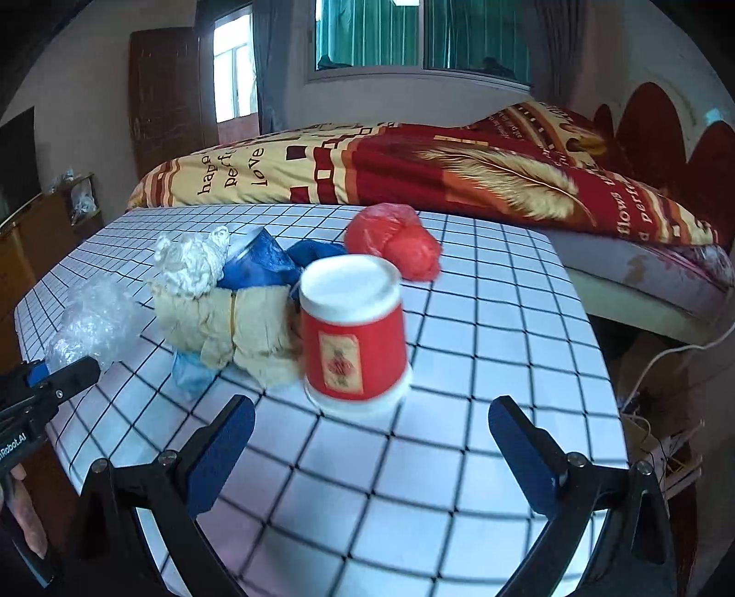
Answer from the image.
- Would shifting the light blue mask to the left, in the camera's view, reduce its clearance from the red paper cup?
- No.
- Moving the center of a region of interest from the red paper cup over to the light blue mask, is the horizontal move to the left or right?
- Left.
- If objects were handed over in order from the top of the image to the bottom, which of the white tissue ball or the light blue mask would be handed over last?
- The light blue mask.
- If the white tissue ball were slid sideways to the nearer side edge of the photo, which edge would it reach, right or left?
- Left.
